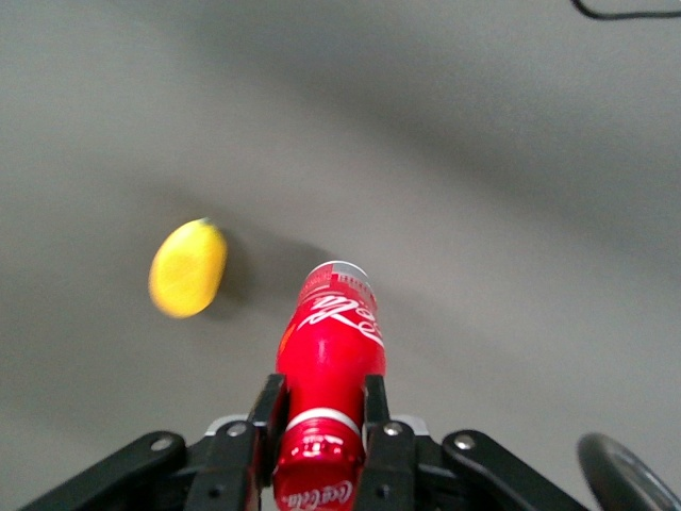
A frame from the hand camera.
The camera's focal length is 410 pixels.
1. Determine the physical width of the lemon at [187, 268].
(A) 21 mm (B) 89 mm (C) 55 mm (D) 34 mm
(C) 55 mm
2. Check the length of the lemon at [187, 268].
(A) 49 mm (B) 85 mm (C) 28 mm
(B) 85 mm
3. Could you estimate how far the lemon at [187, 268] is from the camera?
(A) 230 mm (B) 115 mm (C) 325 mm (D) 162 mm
(C) 325 mm
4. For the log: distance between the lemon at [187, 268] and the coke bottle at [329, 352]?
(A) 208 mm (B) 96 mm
(A) 208 mm
